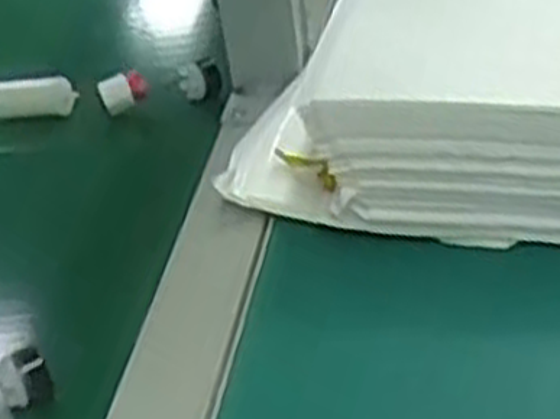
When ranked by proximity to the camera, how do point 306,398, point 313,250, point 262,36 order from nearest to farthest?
point 306,398 → point 313,250 → point 262,36

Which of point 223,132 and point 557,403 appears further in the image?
point 223,132

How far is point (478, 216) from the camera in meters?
0.477

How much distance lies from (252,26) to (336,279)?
0.172 metres

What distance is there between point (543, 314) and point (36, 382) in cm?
20.9

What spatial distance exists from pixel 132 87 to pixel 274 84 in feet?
0.258

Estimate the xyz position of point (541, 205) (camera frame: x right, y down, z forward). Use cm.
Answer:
(11.2, -0.2, 46.9)

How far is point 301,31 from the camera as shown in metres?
0.578

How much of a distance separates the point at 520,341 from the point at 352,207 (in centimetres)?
9.4

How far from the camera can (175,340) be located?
1.493 ft

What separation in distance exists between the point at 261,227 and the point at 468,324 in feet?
0.354

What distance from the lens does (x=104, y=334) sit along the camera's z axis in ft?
2.431

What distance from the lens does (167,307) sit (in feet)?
1.556

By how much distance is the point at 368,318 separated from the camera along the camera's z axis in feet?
1.499

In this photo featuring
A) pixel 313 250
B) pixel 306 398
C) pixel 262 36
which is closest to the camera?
pixel 306 398

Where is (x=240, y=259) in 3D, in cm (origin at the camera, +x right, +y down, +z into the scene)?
(-1.7, 2.2, 49.6)

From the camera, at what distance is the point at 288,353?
451mm

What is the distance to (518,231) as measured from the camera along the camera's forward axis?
1.564ft

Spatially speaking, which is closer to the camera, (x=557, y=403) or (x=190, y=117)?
(x=557, y=403)

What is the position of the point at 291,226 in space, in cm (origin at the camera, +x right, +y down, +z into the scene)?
(0.5, 0.8, 50.7)

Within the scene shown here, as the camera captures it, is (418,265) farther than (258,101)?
No

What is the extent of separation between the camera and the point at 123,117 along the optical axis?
0.635 meters

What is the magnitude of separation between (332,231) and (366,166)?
3.7 cm
